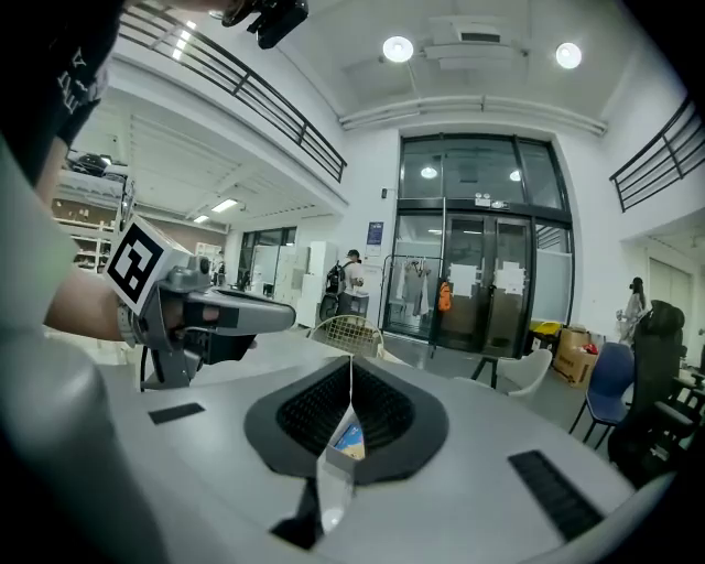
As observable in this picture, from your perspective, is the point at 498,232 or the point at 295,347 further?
the point at 498,232

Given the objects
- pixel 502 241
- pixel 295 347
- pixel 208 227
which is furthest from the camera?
pixel 208 227

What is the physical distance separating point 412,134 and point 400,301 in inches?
155.43

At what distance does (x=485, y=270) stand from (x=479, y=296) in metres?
0.486

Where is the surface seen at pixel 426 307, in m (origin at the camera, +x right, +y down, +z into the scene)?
(1.138, 0.480, 2.428)

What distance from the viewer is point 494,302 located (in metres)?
2.433

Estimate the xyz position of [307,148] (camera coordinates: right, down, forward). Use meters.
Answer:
(-0.867, -2.471, 2.677)

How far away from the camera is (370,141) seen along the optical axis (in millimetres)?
3370

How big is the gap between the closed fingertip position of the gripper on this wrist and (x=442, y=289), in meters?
2.729

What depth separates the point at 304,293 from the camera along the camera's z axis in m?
3.278

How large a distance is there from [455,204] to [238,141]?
11.747 ft

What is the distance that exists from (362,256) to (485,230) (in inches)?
94.45

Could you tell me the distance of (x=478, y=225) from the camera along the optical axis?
2596 millimetres

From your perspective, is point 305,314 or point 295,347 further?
point 305,314

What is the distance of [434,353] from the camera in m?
2.563

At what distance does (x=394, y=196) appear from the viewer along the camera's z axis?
10.224 feet

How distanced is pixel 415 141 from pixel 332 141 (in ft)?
6.604

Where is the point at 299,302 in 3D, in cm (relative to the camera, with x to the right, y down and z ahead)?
(-111.5, 52.8, 332.4)

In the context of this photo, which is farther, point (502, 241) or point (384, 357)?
point (502, 241)

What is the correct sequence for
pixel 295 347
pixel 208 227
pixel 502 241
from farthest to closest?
pixel 208 227, pixel 502 241, pixel 295 347

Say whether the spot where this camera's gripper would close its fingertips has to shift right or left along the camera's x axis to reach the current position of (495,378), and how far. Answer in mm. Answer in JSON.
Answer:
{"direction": "right", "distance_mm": 1012}

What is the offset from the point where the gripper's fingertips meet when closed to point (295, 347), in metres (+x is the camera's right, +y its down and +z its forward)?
(-0.245, 0.259, 0.574)

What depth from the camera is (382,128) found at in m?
3.235

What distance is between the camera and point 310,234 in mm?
4009

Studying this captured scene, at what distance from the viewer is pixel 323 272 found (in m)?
3.265

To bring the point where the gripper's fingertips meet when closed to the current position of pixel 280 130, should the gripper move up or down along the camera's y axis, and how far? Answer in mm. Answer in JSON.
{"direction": "up", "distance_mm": 2359}

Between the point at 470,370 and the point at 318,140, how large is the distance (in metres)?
4.961
